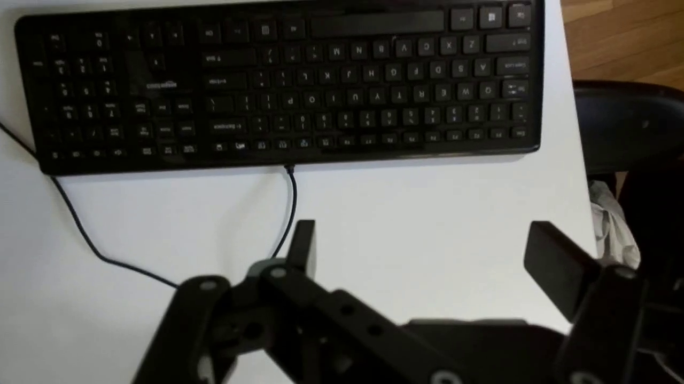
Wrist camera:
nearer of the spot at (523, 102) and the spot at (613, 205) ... spot at (523, 102)
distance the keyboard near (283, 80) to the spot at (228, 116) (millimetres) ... 59
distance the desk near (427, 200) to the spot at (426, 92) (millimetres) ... 103
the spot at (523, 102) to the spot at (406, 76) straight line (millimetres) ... 103
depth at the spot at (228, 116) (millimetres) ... 348
